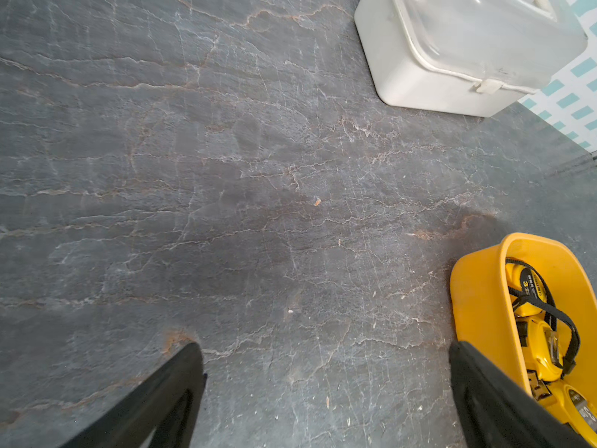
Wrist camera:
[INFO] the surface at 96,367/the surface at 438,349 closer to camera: surface at 96,367
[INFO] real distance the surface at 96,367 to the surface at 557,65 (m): 0.538
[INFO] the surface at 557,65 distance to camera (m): 0.288
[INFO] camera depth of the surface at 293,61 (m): 0.261
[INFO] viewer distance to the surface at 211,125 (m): 0.210
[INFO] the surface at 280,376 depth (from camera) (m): 0.177
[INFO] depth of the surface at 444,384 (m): 0.220
